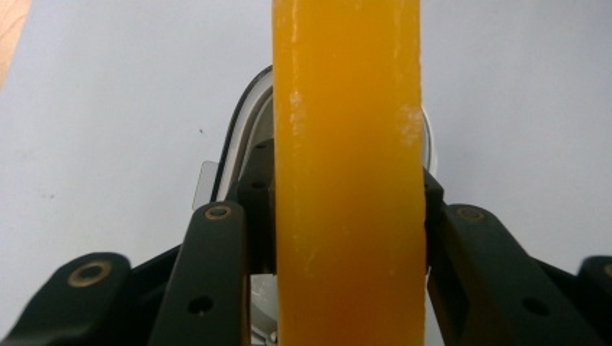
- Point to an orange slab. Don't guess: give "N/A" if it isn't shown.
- (347, 173)
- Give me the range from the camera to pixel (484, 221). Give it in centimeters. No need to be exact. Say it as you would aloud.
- seven centimetres
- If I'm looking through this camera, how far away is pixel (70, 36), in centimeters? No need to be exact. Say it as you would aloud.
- twenty centimetres
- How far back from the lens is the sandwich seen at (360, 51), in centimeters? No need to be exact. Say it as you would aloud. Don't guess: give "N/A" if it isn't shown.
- N/A
